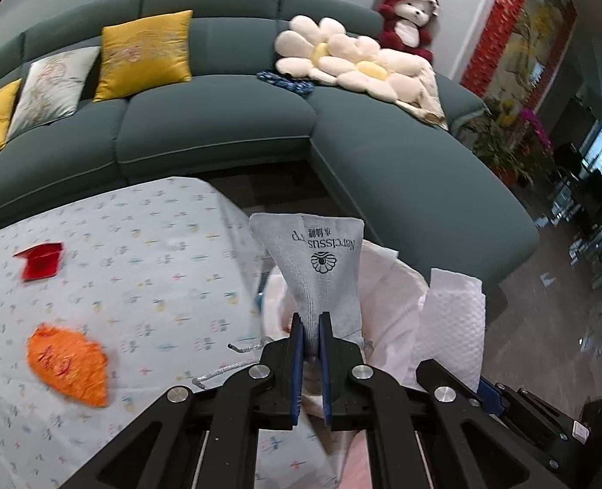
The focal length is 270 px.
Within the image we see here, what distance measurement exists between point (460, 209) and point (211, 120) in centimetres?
80.4

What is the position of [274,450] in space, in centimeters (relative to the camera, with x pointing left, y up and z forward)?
(3.0, -21.7, 21.9)

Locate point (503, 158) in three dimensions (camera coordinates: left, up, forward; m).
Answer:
(-1.337, 0.590, 1.334)

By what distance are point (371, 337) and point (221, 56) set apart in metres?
1.28

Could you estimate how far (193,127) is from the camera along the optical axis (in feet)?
2.41

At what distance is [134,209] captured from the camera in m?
0.39

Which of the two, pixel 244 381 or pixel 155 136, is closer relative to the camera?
pixel 244 381

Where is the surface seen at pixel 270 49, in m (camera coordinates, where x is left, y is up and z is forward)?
(0.160, 0.976, 1.066)

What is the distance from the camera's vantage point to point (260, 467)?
0.20m

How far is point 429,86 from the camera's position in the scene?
1.05 meters

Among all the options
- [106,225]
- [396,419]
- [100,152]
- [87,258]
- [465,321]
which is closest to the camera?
[396,419]

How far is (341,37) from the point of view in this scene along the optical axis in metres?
1.07

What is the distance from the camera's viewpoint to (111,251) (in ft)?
1.09

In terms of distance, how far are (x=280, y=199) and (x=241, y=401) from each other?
43.15 inches

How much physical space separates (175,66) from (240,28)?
42.7cm

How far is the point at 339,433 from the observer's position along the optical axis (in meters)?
0.28

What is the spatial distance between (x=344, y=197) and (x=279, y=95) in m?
0.48

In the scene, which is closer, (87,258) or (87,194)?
(87,258)

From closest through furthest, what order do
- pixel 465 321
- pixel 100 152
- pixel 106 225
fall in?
pixel 465 321 < pixel 106 225 < pixel 100 152

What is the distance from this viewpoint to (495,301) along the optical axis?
1006mm

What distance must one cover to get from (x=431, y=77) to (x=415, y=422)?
4.868 feet

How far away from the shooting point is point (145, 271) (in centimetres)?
32.5
